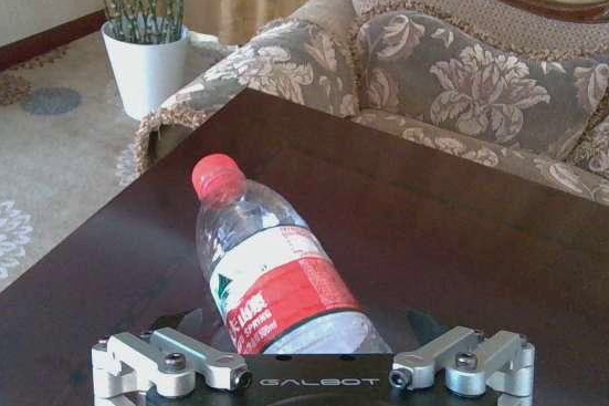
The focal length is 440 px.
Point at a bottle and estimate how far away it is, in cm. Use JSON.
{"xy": [283, 299], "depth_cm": 19.3}
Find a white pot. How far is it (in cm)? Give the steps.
Location: (147, 71)
Edges: (113, 70), (182, 74)
Size in the image = √((182 − 113)² + (74 − 70)²) = 69 px
Real size ≈ 26.7 cm
Distance from the camera = focal length × real size ÷ size in the image = 440 × 26.7 ÷ 69 = 170.3 cm
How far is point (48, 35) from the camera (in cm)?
212.6
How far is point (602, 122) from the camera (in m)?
1.15
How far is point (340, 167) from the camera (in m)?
0.37
